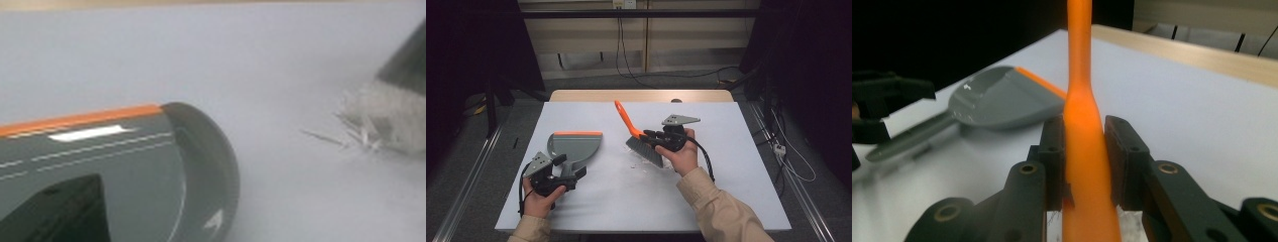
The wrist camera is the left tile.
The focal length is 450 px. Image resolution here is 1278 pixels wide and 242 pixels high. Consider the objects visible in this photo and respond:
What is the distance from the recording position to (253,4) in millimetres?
467

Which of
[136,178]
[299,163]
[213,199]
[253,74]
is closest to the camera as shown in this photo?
[213,199]

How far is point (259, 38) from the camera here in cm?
39.8

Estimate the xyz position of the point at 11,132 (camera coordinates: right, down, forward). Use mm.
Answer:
(-98, 6, 236)

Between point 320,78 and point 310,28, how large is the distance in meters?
0.105

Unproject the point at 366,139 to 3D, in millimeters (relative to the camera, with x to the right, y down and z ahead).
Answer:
(99, 11, 282)

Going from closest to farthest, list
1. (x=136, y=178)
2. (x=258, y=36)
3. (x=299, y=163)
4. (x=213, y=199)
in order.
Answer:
1. (x=213, y=199)
2. (x=136, y=178)
3. (x=299, y=163)
4. (x=258, y=36)

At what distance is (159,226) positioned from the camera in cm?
19.9

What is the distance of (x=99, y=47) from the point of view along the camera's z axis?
0.344 metres

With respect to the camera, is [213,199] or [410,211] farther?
[410,211]

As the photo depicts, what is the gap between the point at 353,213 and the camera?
0.727ft

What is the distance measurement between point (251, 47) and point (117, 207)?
216mm

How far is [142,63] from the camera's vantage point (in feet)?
1.092

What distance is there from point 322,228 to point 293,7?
319mm

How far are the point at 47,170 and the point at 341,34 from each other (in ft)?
1.028

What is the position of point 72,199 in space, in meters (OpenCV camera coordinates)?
(-0.025, 0.014, 0.083)

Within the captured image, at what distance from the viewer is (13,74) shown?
0.970ft

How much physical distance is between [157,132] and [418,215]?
0.482ft

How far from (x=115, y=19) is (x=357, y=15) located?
0.257 metres

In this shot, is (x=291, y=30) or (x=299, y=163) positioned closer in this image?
(x=299, y=163)

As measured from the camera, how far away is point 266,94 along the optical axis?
1.038 ft

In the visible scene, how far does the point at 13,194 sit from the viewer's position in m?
0.204

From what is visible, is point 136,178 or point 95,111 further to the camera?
point 95,111
